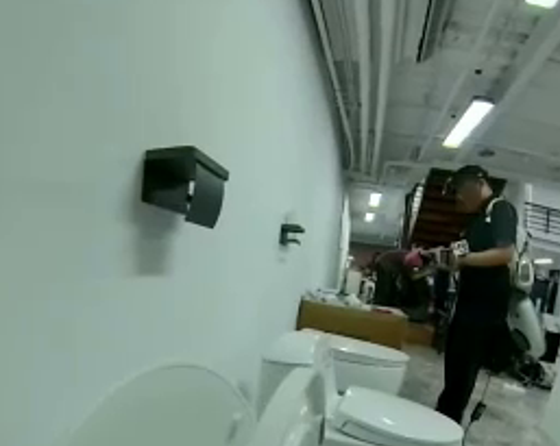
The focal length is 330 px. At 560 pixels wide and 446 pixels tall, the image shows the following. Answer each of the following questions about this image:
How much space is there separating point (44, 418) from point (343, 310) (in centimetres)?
210.9

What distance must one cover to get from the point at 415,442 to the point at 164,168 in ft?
3.246

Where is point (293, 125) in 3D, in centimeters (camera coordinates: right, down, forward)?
(7.0, -49.6, 175.5)

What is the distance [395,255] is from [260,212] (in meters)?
3.724

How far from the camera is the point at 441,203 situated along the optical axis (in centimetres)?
537.6

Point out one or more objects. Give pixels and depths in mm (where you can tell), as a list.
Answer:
- seat [284, 438]
- lid [153, 438]: 176 mm

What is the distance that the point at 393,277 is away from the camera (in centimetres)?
454.8

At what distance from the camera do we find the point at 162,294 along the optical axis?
659mm

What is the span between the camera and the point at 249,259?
3.995 ft

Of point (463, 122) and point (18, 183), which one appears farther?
point (463, 122)

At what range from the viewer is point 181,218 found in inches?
29.18

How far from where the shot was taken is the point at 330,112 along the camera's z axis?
3088 mm

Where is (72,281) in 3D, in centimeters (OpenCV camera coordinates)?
(-30.4, 7.0, 42.6)

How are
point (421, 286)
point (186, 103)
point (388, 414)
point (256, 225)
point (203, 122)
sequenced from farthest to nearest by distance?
point (421, 286) > point (256, 225) > point (388, 414) > point (203, 122) > point (186, 103)

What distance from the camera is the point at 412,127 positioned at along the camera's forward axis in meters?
4.137

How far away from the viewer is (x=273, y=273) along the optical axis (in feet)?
5.118

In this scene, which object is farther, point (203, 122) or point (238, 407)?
point (203, 122)

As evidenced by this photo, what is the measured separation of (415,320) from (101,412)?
192.43 inches
